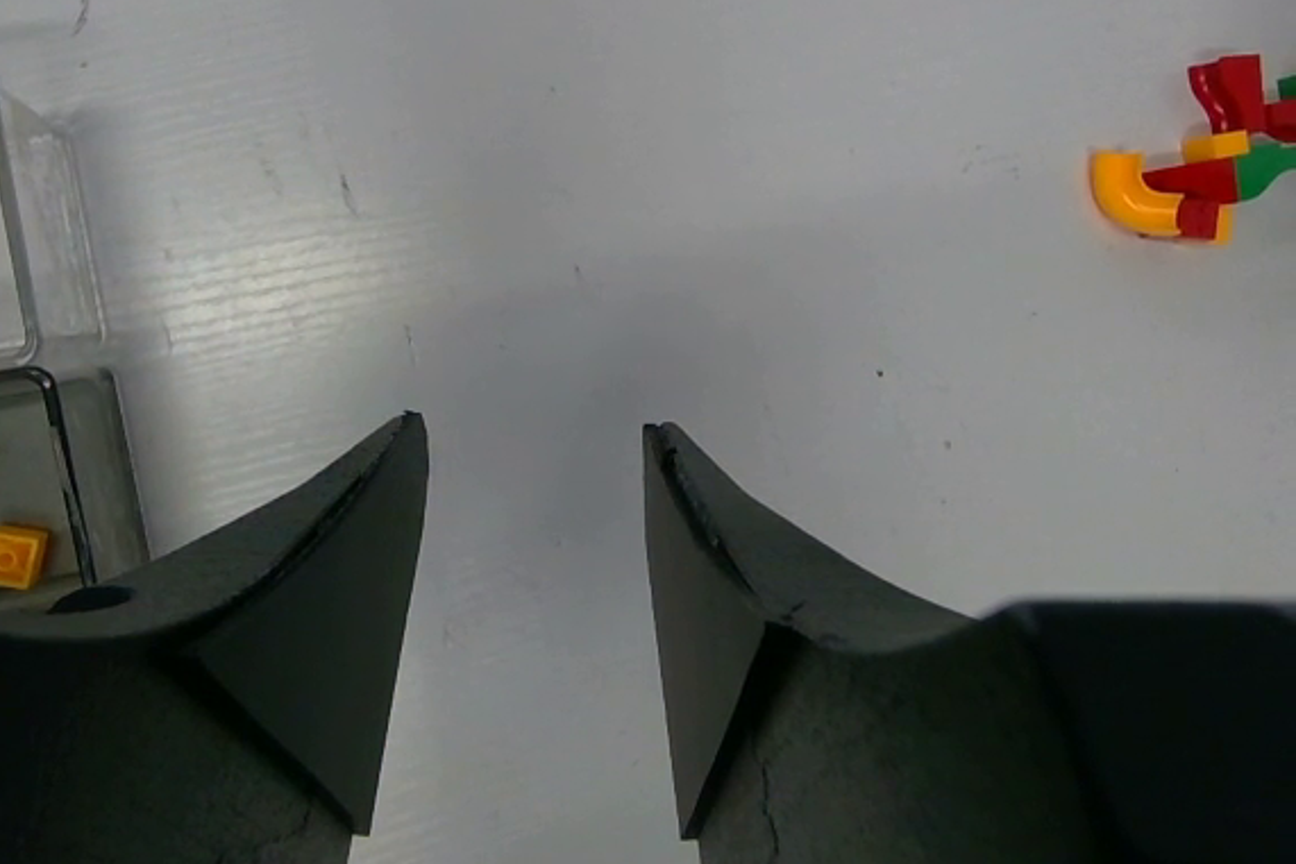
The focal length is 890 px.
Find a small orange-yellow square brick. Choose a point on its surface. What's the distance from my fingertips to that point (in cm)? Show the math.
Where the fingertips would meet: pixel (531, 438), depth: about 14.9 cm
Small orange-yellow square brick: pixel (7, 556), depth: about 27.5 cm
Forward = object depth - fingertip depth = 27.5 - 14.9 = 12.6 cm
Right of the fingertips: about -16.9 cm
Down from the fingertips: about 5.3 cm
Distance = sqrt(forward^2 + right^2 + down^2) = sqrt(12.6^2 + (-16.9)^2 + 5.3^2) = 21.7 cm
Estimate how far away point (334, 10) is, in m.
0.303
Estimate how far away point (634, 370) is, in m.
0.325
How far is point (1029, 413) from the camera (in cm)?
35.6
